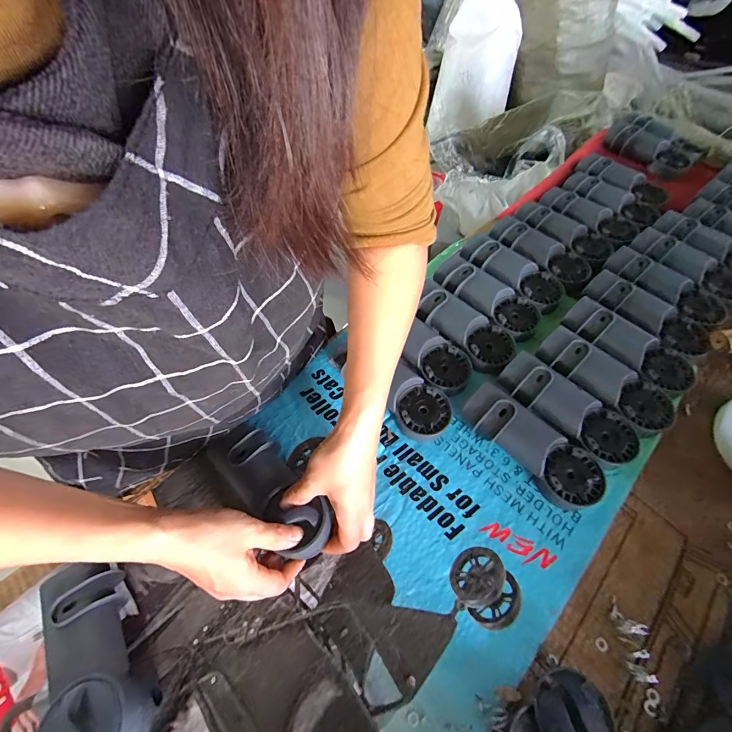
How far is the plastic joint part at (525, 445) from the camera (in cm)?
40.5
